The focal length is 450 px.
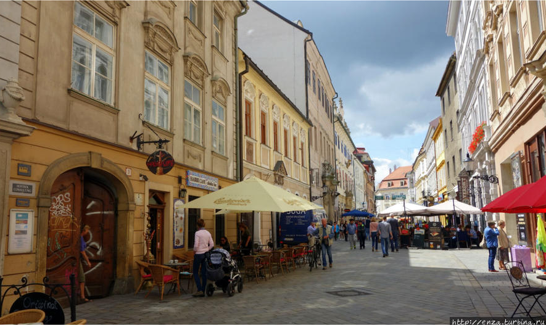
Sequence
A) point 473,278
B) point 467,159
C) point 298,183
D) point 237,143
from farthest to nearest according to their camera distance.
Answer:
point 298,183, point 467,159, point 237,143, point 473,278

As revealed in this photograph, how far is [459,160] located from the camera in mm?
34063

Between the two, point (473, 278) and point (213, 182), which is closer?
point (473, 278)

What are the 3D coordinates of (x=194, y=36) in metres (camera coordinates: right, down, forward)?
(-2.49, -3.97, 14.20)

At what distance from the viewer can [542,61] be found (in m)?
9.66

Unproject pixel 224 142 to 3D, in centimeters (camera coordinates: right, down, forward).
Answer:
(-180, -73, 1658)

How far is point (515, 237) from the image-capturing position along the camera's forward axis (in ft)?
54.8

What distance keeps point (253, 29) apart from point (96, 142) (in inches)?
842

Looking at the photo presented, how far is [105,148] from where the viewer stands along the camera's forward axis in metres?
9.51

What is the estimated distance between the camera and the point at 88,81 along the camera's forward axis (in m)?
9.12

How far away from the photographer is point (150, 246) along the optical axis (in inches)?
463

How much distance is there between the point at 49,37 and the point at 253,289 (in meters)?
6.86

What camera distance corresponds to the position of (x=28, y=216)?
293 inches

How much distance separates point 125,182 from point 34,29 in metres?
3.75

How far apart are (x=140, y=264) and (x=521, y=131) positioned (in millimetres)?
11691

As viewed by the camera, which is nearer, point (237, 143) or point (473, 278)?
point (473, 278)

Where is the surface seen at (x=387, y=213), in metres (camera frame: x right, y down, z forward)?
(7.02, 3.13, 27.55)

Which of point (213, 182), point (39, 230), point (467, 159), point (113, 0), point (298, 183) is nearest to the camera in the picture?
point (39, 230)

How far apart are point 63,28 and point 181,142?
508 cm

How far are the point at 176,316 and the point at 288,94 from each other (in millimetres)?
23004

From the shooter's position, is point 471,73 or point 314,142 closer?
point 471,73

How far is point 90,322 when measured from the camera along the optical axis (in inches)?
279

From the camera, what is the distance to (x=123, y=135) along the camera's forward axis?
33.3 ft
